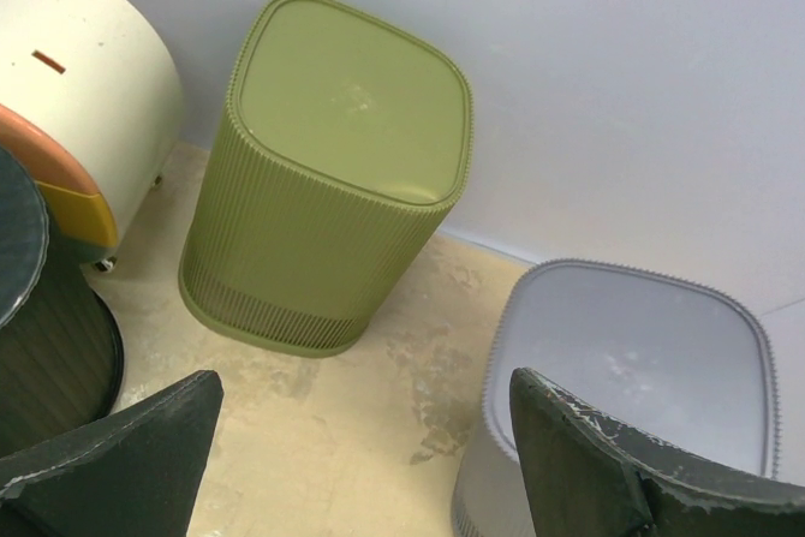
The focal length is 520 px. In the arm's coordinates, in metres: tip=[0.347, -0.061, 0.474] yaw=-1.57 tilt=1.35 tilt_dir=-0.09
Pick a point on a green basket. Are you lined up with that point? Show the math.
Green basket: pixel (334, 183)
Where the gripper would land if lowered vertically: (207, 512)
Offset right in the picture ≈ 0.027 m
Offset up in the picture ≈ 0.199 m
Picture right, in the arm's axes = (cos(yaw), sin(yaw)) = (cos(-1.57), sin(-1.57)) = (0.001, -1.000)
Picture up, in the arm's axes = (-sin(yaw), cos(yaw)) = (1.000, 0.001)
Move = offset right · picture right + offset up · picture up = 0.027 · (0.001, -1.000) + 0.199 · (1.000, 0.001) = (0.199, -0.027) m
Goal = tip + move = (0.347, -0.061) + (0.199, -0.027) = (0.546, -0.088) m
Distance to move = √(0.199² + (-0.027)²) = 0.201 m
Lined up (within 0.02 m)? 0.201 ≥ 0.02, so no
